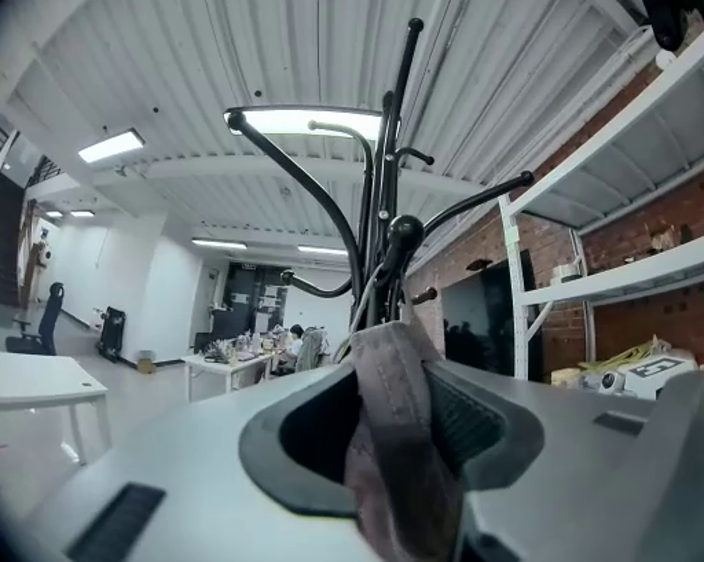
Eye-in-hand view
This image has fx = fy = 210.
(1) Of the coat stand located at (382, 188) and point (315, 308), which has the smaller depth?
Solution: The coat stand located at (382, 188), by the look of it.
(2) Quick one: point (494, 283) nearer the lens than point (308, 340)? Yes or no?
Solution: yes
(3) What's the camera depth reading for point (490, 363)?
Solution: The camera is 119 centimeters from point (490, 363).
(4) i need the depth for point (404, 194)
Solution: Approximately 238 centimeters.
